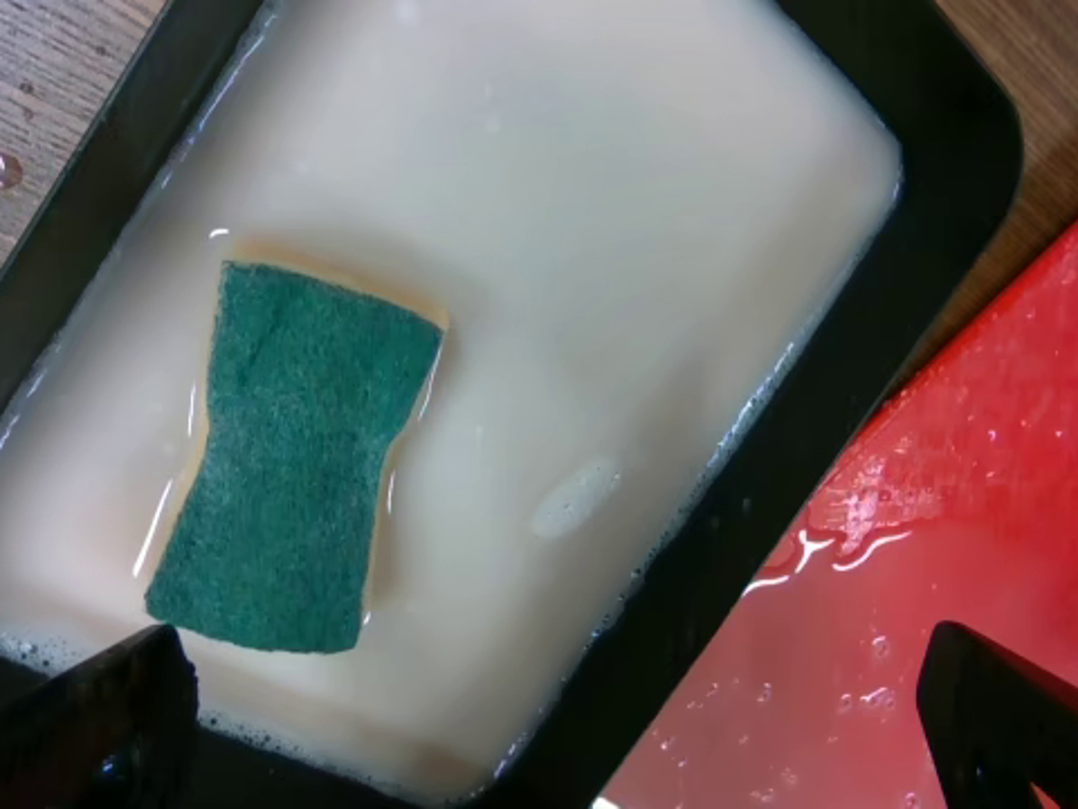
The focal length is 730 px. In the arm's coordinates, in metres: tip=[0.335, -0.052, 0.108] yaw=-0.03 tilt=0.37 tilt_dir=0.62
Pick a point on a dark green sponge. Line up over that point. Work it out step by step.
Dark green sponge: at (324, 356)
Where the gripper would land: (429, 433)
Gap right in the picture ~ -0.027 m
Gap up in the picture ~ 0.026 m
Picture right, in the arm's axes = (cos(yaw), sin(yaw)) = (cos(-0.03), sin(-0.03)) = (1.000, -0.030)
Picture up, in the arm's axes = (-sin(yaw), cos(yaw)) = (0.030, 1.000)
Move = gap right * picture right + gap up * picture up = -0.027 * (1.000, -0.030) + 0.026 * (0.030, 1.000) = (-0.026, 0.027) m
New position = tip + move = (0.335, -0.052) + (-0.026, 0.027) = (0.309, -0.025) m
Distance to move = sqrt((-0.026)**2 + 0.027**2) = 0.037 m
Lined up before the move (within 0.02 m)? 0.037 >= 0.02, so no
